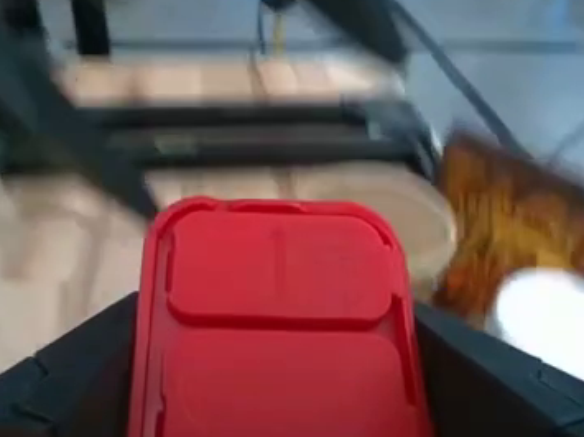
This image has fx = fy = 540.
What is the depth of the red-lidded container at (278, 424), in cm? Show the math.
Actual size ≈ 4.6 cm
Edge pixels: (135, 356), (418, 356)
Apparent size = 418 − 135 = 283 px
Distance from the camera = focal length × actual size / apparent size = 540 × 4.6 / 283 = 8.8 cm
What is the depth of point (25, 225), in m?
0.356
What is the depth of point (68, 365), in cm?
7.2
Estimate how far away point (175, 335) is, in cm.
8.7
